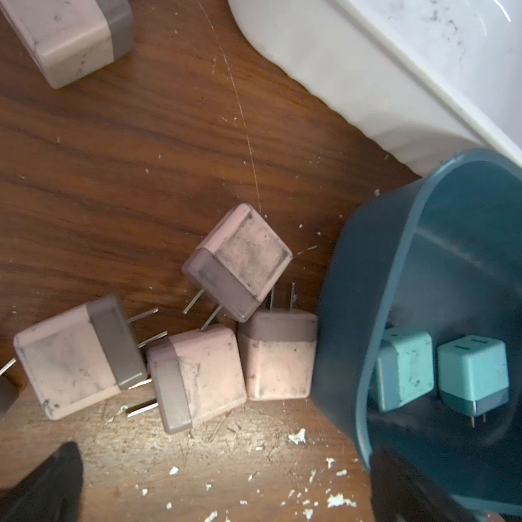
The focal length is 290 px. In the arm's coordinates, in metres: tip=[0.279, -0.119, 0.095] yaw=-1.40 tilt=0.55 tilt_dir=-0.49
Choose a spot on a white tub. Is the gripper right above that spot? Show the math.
White tub: pixel (486, 85)
Spot straight below the gripper: (185, 383)
Offset right in the picture: about 0.233 m
Offset up in the picture: about 0.178 m
Picture right, in the arm's axes = (cos(yaw), sin(yaw)) = (cos(-1.40), sin(-1.40)) = (0.170, -0.985)
Picture up, in the arm's axes = (-sin(yaw), cos(yaw)) = (0.985, 0.170)
Move = offset right * picture right + offset up * picture up = 0.233 * (0.170, -0.985) + 0.178 * (0.985, 0.170) = (0.215, -0.199) m
Goal = tip + move = (0.279, -0.119) + (0.215, -0.199) = (0.494, -0.318) m
Distance to move = sqrt(0.215^2 + (-0.199)^2) = 0.293 m
Lined up (within 0.02 m)? 0.293 >= 0.02, so no
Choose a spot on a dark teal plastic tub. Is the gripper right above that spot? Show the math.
Dark teal plastic tub: pixel (469, 252)
Spot straight below the gripper: (185, 383)
Offset right in the picture: about 0.224 m
Offset up in the picture: about 0.061 m
Picture right, in the arm's axes = (cos(yaw), sin(yaw)) = (cos(-1.40), sin(-1.40)) = (0.170, -0.985)
Picture up, in the arm's axes = (-sin(yaw), cos(yaw)) = (0.985, 0.170)
Move = offset right * picture right + offset up * picture up = 0.224 * (0.170, -0.985) + 0.061 * (0.985, 0.170) = (0.098, -0.210) m
Goal = tip + move = (0.279, -0.119) + (0.098, -0.210) = (0.377, -0.329) m
Distance to move = sqrt(0.098^2 + (-0.210)^2) = 0.232 m
Lined up (within 0.02 m)? 0.232 >= 0.02, so no
